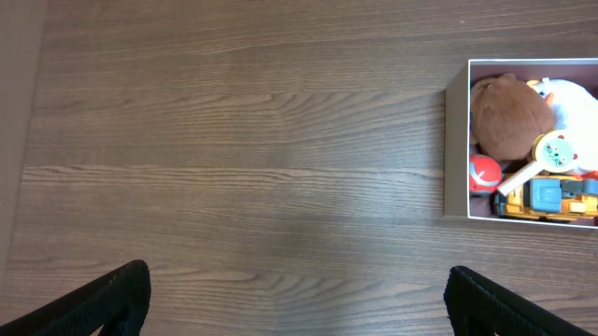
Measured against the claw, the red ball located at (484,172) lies right.
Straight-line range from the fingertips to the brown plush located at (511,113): 37.6 centimeters.
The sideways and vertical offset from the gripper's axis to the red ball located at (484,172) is 22.7 centimeters right and 9.6 centimeters down.
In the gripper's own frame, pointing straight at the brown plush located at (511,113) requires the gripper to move down.
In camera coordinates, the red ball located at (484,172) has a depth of 37.3 centimeters.
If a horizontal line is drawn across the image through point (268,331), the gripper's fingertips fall above it.
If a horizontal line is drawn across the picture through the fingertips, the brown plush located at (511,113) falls above it.
